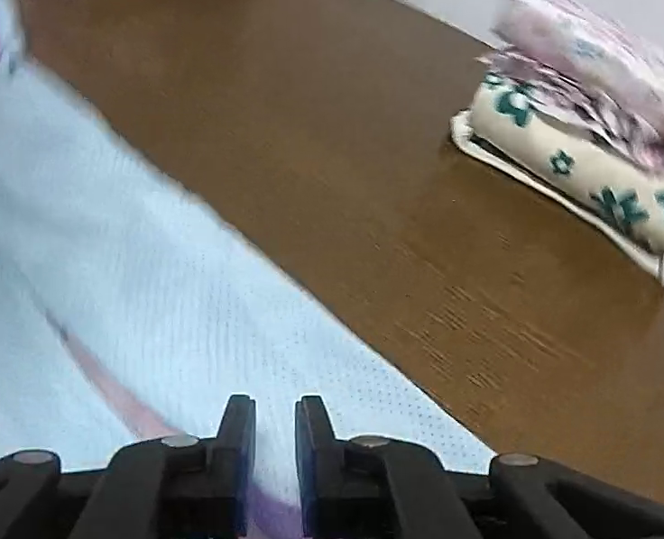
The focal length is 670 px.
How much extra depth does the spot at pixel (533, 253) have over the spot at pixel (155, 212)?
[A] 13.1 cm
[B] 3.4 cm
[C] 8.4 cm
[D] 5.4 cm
[C]
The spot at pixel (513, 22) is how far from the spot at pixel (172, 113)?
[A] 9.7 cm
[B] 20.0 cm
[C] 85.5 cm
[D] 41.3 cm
[B]
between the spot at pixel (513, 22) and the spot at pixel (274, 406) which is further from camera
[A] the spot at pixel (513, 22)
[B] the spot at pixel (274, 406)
[A]
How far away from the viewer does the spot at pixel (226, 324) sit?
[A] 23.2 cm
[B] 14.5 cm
[A]
